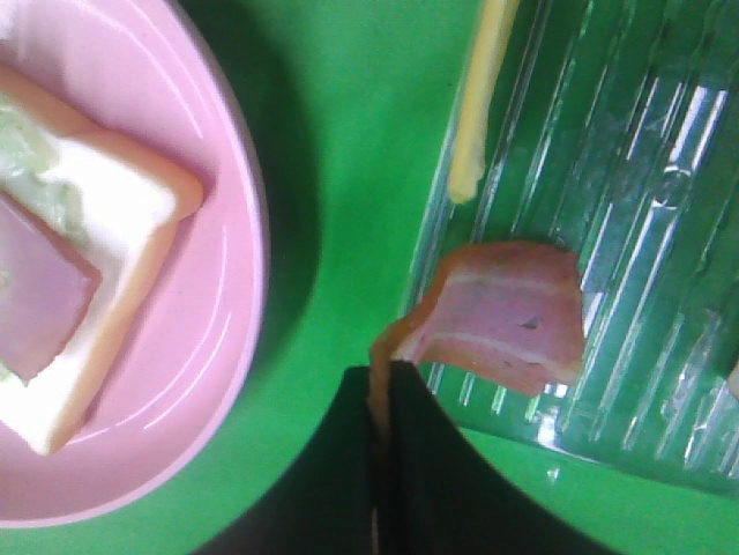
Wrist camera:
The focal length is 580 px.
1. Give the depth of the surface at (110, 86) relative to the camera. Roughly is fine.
18 centimetres
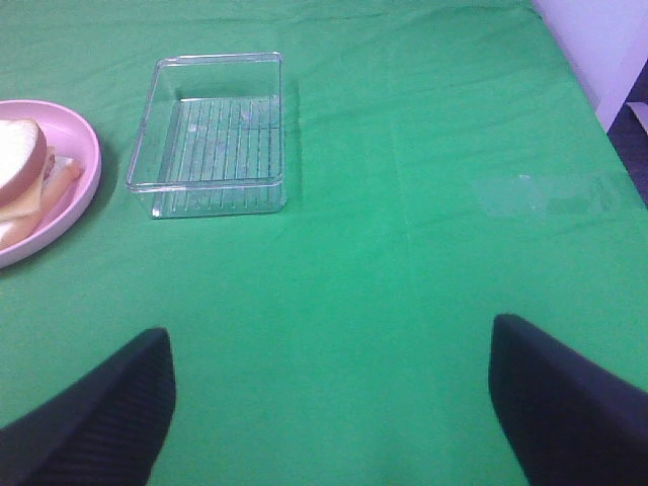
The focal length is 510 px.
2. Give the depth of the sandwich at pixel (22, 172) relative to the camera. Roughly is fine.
42 centimetres
